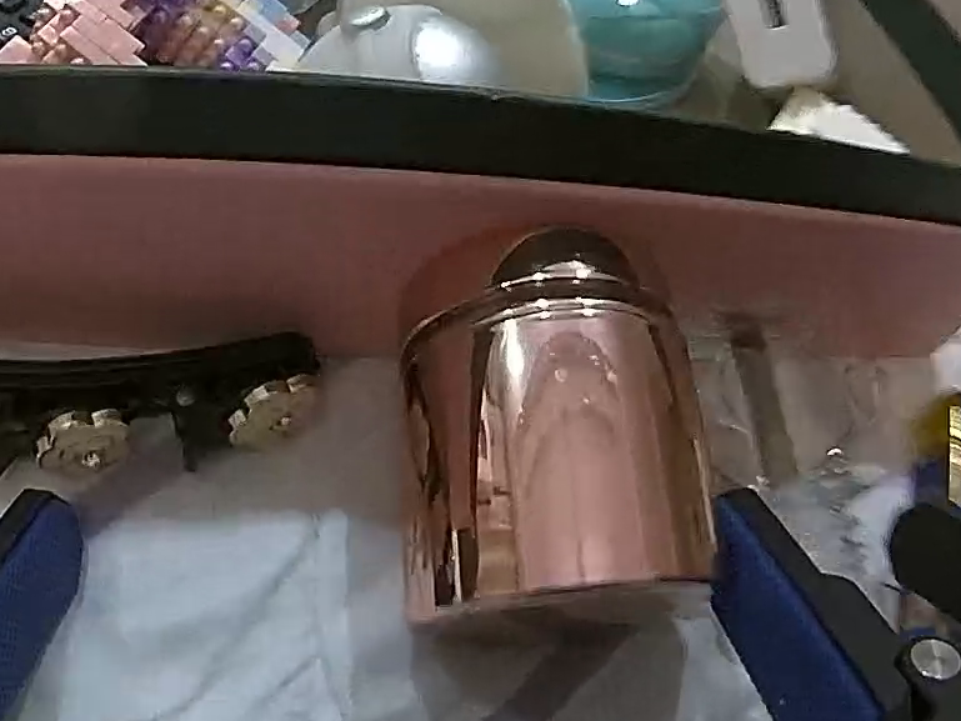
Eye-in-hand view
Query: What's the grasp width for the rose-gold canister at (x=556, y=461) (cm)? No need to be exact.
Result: 4 centimeters
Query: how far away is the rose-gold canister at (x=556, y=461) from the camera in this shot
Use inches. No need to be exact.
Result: 4 inches
